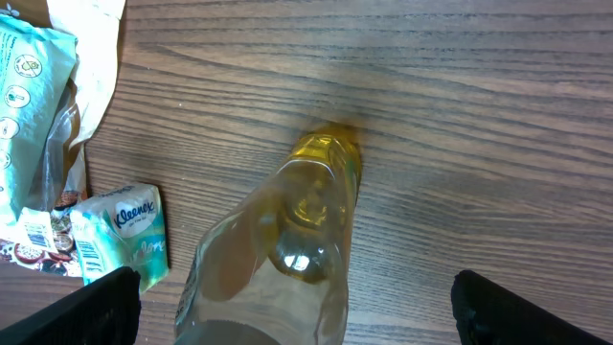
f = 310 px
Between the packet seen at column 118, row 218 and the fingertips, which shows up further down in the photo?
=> The fingertips.
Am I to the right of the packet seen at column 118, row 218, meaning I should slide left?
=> Yes.
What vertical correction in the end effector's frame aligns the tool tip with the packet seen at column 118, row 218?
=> 3.3 cm down.
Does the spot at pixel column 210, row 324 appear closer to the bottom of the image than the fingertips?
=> Yes.
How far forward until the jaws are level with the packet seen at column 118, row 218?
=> Approx. 8.5 cm.
